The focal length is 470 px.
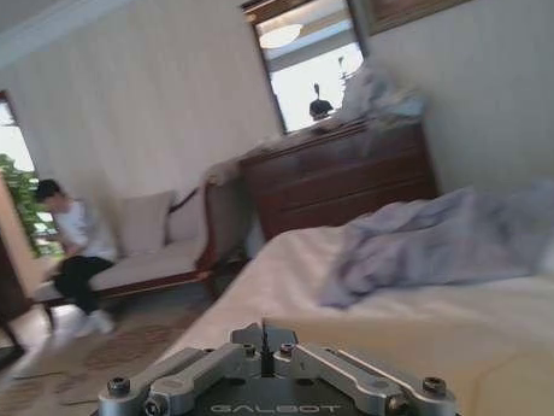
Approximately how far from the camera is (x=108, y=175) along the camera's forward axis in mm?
3951

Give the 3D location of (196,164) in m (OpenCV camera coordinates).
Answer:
(-0.633, -0.340, 3.709)

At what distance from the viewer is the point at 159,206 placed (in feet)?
12.266

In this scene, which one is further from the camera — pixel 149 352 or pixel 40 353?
pixel 40 353

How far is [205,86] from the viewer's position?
3.558 metres

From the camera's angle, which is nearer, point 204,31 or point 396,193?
point 396,193

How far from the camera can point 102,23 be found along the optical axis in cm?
365.7

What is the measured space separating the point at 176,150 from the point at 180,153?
0.042m

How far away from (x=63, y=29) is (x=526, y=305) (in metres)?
4.030

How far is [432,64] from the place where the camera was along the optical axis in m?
3.135

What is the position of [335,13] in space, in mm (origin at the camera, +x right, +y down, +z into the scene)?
(377, -1268, 3181)

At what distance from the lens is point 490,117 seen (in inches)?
122.66

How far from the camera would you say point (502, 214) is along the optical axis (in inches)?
41.32

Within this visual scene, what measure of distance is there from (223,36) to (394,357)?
316.4 cm

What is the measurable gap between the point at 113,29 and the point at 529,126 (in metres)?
3.023

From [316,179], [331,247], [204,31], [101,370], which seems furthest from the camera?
[204,31]

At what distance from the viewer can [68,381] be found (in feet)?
8.338

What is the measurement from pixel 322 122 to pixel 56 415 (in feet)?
7.433

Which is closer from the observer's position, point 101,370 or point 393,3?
point 101,370

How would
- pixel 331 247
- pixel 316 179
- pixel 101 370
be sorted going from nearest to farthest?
pixel 331 247, pixel 101 370, pixel 316 179

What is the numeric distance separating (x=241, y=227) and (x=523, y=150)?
1.894 meters

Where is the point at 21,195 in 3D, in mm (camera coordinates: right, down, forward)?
(-2674, -129, 4730)

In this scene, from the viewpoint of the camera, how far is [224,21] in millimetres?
3415
